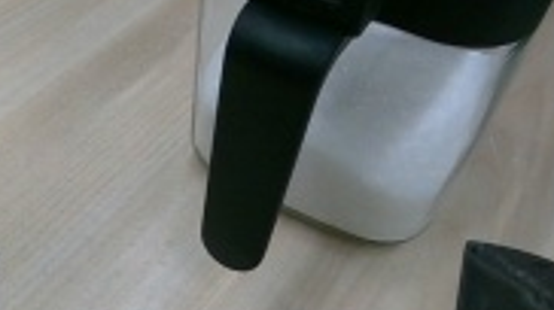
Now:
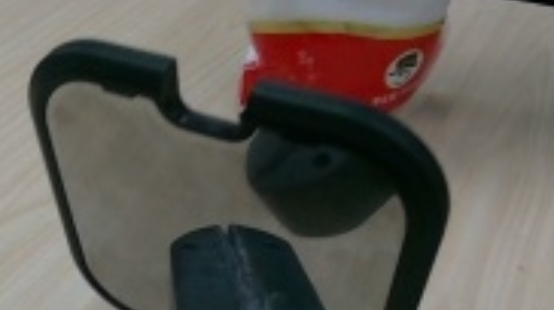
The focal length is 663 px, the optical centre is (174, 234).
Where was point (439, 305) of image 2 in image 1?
[536, 80]
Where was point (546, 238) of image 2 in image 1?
out of view
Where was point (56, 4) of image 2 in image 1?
out of view
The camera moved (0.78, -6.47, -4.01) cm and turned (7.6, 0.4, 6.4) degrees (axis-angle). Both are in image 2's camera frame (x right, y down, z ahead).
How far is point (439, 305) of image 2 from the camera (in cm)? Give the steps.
Match in image 1: (536, 80)
Lens distortion: small
Corrected for the turn = (536, 80) rotated by (-7.6, -0.4, -6.4) degrees = (507, 133)
Parallax in y = 133 - 305 = -172 px
Pixels from centre = 133 - 234 = -101 px
Depth = (focal length * move down - pixels from centre * move ahead) / parallax = (663 * (-6.47) - (-101) * (-4.01)) / (-172) = (-4289.61 - 405.01) / (-172) = -4694.62 / (-172) = 27.3 cm
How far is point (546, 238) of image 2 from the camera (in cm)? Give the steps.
Match in image 1: out of view, so can't triangulate
Estimated depth ~ 29.4 cm
